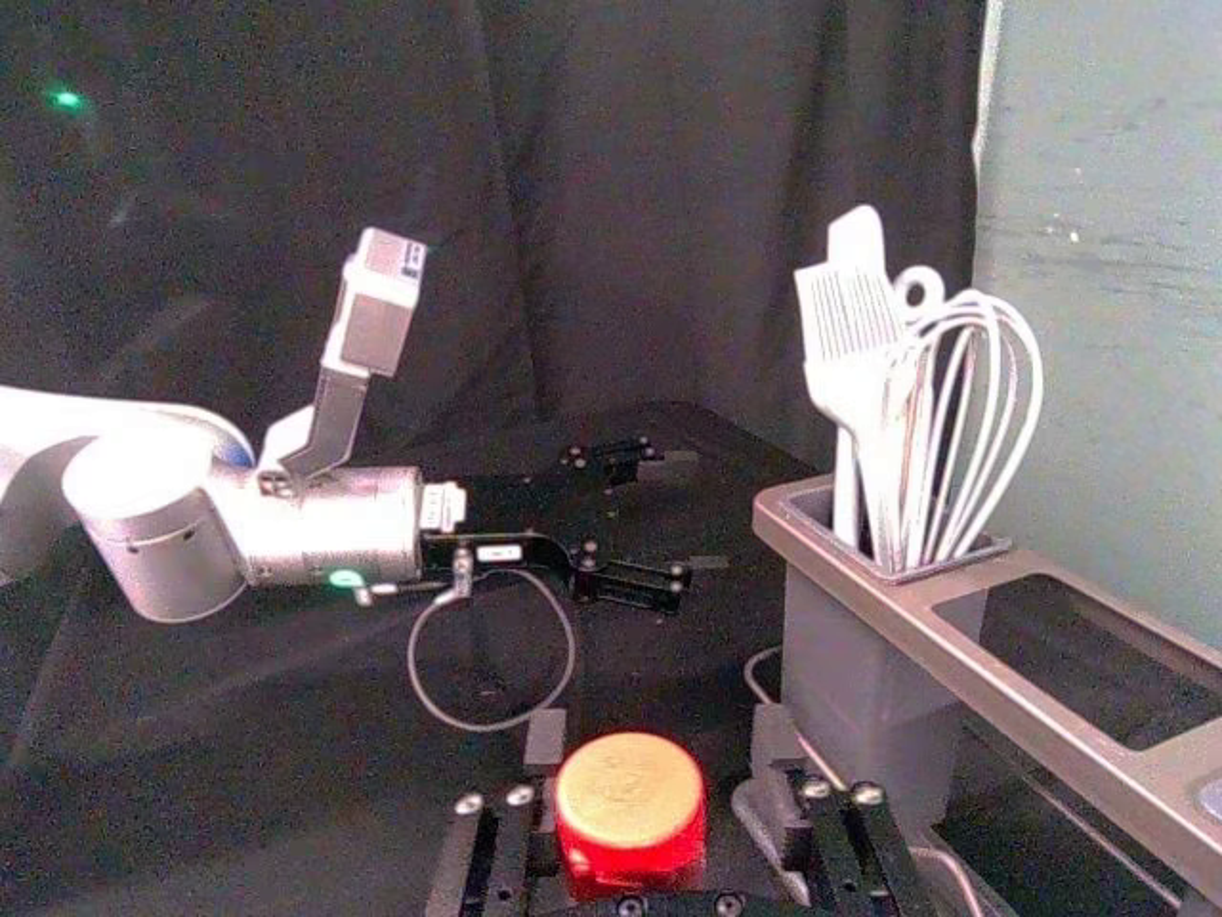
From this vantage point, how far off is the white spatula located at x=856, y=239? Its depth is about 27 cm.
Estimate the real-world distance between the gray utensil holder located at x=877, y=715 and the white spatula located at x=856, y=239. 16 cm or so.
